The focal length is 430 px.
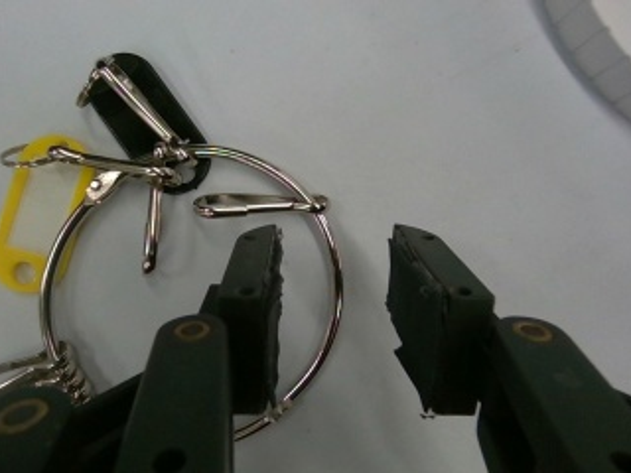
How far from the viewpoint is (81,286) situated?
12.5 centimetres

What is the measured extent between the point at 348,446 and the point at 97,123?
124mm

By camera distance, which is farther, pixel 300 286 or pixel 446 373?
pixel 300 286

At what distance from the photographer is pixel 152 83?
124 millimetres

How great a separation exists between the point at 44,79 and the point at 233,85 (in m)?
0.058

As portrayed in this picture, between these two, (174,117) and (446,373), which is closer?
(446,373)

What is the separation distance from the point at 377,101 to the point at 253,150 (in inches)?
1.61

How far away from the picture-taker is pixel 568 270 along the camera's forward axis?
0.434 ft

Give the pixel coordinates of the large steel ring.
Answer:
(328, 286)

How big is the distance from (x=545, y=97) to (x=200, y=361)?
0.422 feet

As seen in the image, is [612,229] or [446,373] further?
[612,229]

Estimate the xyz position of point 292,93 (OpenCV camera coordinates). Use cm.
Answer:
(-0.7, -4.4, 13.1)

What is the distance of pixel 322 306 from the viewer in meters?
0.128

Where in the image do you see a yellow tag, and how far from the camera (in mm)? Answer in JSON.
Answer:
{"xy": [34, 225], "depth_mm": 124}

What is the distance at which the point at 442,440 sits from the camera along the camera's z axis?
0.423 ft

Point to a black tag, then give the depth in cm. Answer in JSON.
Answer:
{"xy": [158, 89], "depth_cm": 12.4}

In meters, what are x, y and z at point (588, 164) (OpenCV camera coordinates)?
(0.083, -0.022, 0.134)

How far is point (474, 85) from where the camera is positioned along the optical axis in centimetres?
13.3

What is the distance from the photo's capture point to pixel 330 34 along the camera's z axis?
132 millimetres

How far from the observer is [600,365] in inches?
5.19
